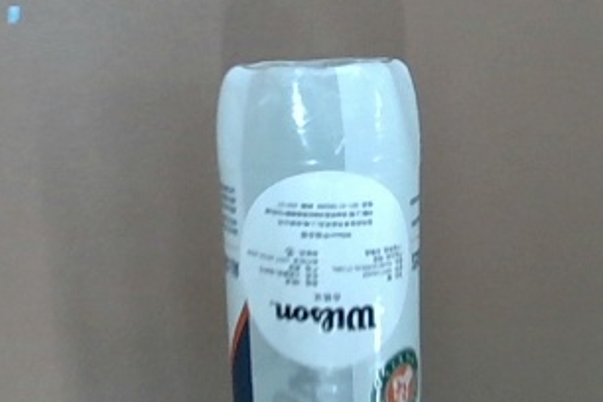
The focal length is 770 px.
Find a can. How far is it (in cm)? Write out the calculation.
Pixel: (320, 359)
Opposite edges: (232, 347), (419, 346)
Span in pixels = sqrt((419 - 232)**2 + (347 - 346)**2) = 187 px
Real span ~ 6.9 cm
Depth = focal length * real span / span in pixels = 770 * 6.9 / 187 = 28.4 cm
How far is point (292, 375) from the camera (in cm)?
27.0
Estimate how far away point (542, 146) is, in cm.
33.8
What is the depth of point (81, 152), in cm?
31.3
